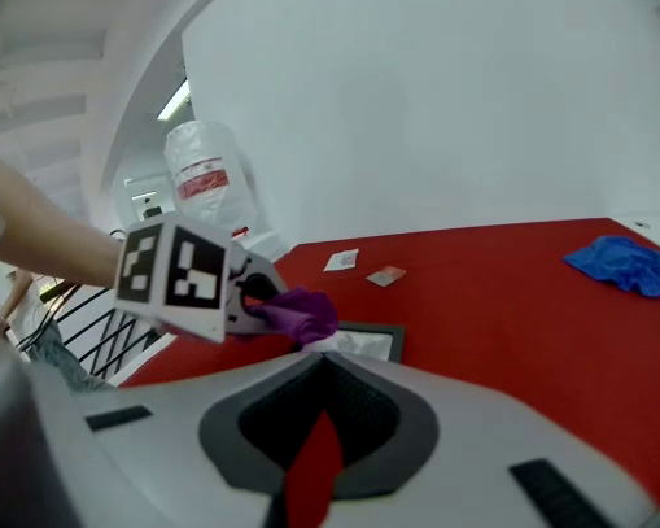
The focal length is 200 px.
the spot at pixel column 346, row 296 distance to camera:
15.7 inches.
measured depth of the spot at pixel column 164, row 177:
123.5 inches.
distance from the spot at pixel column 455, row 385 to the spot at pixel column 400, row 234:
24.5 inches.
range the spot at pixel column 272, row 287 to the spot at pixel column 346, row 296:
7.7 inches.
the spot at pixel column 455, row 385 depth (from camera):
2.6 inches.
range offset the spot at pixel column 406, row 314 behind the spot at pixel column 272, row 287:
2.7 inches.
